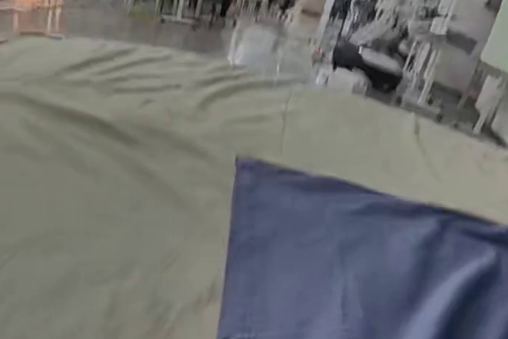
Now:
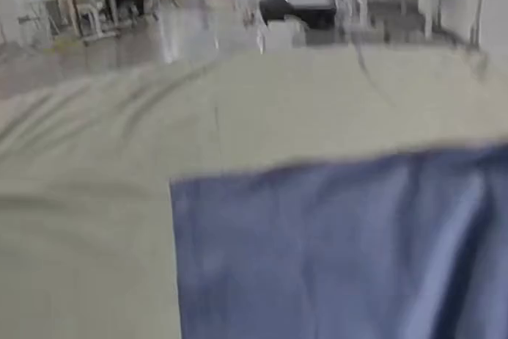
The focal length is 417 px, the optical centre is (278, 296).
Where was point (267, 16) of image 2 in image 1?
[337, 61]
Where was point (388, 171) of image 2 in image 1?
[420, 215]
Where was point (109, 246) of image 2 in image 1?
[172, 184]
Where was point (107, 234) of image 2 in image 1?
[172, 175]
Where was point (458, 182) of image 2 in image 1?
[475, 244]
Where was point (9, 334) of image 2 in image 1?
[62, 217]
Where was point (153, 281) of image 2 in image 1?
[207, 223]
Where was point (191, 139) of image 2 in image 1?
[259, 132]
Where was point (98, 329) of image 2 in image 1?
[149, 240]
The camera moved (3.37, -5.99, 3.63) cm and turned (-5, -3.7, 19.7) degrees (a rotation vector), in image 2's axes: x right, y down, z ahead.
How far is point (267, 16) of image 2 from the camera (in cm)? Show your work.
Same point in image 1: (337, 61)
Lens distortion: too large to triangulate
Depth: about 328.5 cm
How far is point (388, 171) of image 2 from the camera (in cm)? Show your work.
Same point in image 1: (420, 215)
Lens distortion: too large to triangulate
Depth: about 40.7 cm
